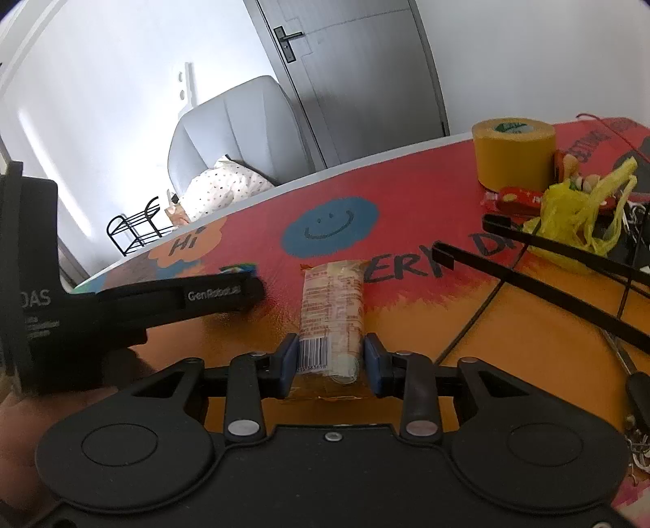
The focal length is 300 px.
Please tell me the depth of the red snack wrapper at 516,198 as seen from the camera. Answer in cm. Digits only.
20.2
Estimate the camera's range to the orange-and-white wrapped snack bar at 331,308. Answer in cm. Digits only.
14.5
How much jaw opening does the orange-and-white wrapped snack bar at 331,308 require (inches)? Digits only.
1.2
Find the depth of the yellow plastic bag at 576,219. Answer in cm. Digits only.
15.0
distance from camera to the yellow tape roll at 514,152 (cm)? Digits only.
20.2
